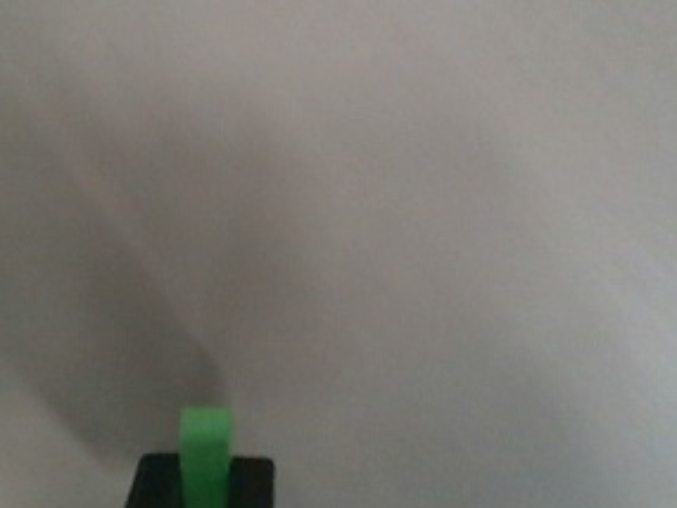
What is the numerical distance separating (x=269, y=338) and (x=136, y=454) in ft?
0.113

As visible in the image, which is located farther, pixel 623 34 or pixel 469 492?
pixel 469 492

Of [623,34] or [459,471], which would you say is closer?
[623,34]

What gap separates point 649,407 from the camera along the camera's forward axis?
0.175 m

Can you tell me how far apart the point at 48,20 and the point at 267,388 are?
7.6 cm

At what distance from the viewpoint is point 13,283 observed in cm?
16.4

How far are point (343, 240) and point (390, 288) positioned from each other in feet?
0.040

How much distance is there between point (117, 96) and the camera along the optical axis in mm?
155

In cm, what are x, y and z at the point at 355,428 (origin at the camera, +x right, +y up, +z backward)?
(0.3, -3.2, -17.4)

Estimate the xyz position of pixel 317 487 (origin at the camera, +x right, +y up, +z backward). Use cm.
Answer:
(-0.4, -4.4, -17.8)

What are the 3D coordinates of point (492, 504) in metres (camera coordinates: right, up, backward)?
(0.029, -0.047, -0.180)

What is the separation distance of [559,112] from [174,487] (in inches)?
3.52

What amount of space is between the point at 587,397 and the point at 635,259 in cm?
2.7

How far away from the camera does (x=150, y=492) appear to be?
0.479ft

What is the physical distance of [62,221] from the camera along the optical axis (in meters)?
0.161

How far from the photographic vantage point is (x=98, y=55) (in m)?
0.153

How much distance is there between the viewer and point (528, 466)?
178mm

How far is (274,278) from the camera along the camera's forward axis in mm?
165

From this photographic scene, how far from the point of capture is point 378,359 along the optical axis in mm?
171

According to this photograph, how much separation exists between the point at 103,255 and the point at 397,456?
6.6cm
